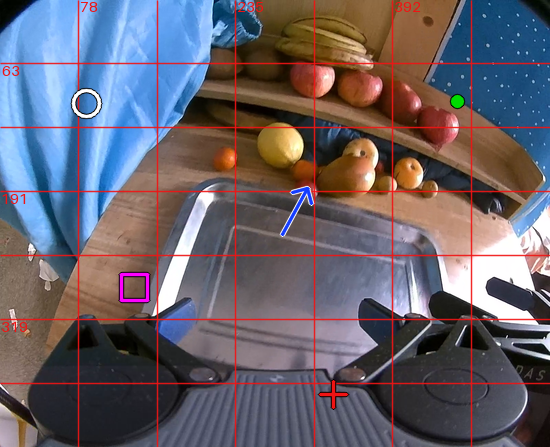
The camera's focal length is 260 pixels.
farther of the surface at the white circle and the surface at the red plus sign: the surface at the white circle
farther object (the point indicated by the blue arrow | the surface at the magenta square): the point indicated by the blue arrow
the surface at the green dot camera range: 31.9 cm
